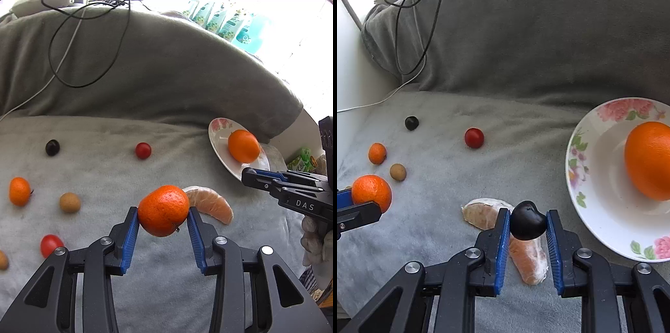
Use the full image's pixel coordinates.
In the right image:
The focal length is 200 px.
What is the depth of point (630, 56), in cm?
17.0
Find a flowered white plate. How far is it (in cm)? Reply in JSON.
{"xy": [593, 216], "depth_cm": 15.9}
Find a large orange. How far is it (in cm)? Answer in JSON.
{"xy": [658, 165], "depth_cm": 13.9}
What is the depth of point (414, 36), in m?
0.254
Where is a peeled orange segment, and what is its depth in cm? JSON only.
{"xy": [529, 260], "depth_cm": 15.9}
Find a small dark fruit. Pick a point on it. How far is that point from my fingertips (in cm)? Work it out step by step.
Where the fingertips would meet: at (527, 219), depth: about 12.9 cm
Small dark fruit: at (527, 225), depth: about 11.2 cm
Forward = object depth - fingertip depth = 11.2 - 12.9 = -1.7 cm
Right of the fingertips: about 0.0 cm
Down from the fingertips: about -0.1 cm
Straight-line distance = sqrt(forward^2 + right^2 + down^2) = sqrt((-1.7)^2 + 0.0^2 + (-0.1)^2) = 1.7 cm
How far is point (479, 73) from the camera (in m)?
0.294
